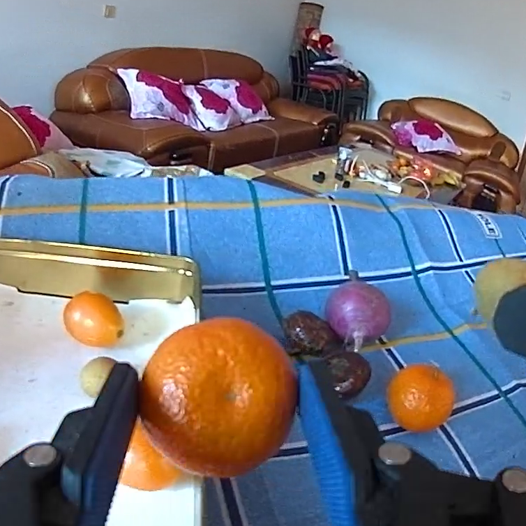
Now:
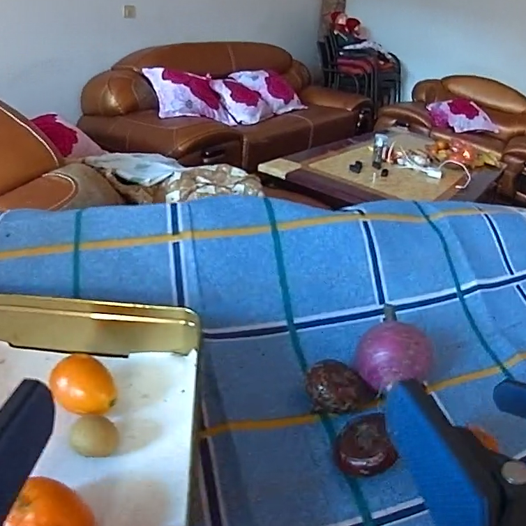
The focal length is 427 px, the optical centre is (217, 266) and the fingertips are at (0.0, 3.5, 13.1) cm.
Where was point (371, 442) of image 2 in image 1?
[344, 371]
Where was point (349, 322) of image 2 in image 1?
[318, 288]
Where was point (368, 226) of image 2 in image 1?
[336, 210]
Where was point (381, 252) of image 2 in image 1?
[347, 232]
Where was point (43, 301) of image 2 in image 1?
[56, 247]
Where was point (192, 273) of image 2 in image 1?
[185, 237]
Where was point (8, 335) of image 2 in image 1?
[16, 281]
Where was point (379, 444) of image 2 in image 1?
[351, 371]
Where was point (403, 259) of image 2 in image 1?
[365, 239]
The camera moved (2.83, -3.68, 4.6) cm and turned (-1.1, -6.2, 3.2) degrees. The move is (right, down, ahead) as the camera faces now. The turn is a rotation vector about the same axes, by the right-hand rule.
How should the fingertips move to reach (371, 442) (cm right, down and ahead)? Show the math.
Same point in image 1: (344, 371)
Lens distortion: too large to triangulate
Depth ≈ 20.2 cm
Right of the camera ≈ 8.2 cm
Down from the camera ≈ 9.4 cm
Offset = (right, down, depth) − fingertips = (8.2, 9.4, 20.2) − (0.0, 3.5, 13.1) = (8.2, 5.9, 7.1) cm
Between the fingers? no
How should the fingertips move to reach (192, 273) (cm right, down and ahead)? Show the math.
Same point in image 1: (185, 237)
Lens distortion: small
With the camera's turn undone = (185, 237) rotated by (1.1, 6.2, -3.2) degrees = (229, 229)
Shift in y = 229 − 273 = -44 px
Pixels from centre = 229 − 266 = -37 px
Depth = (focal length × move down − pixels from centre × move ahead) / shift = (427 × (-3.68) − (-37) × 4.6) / (-44) = (-1571.36 − (-170.2)) / (-44) = -1401.16 / (-44) = 31.8 cm
Right of the camera = (x − centre x) × depth / focal length = (192 − 217) × 31.8 / 427 = -1.9 cm
Down from the camera = (y − centre y) × depth / focal length = (273 − 266) × 31.8 / 427 = 0.5 cm
Offset = (right, down, depth) − fingertips = (-1.9, 0.5, 31.8) − (0.0, 3.5, 13.1) = (-1.9, -3.0, 18.7) cm
Between the fingers? no
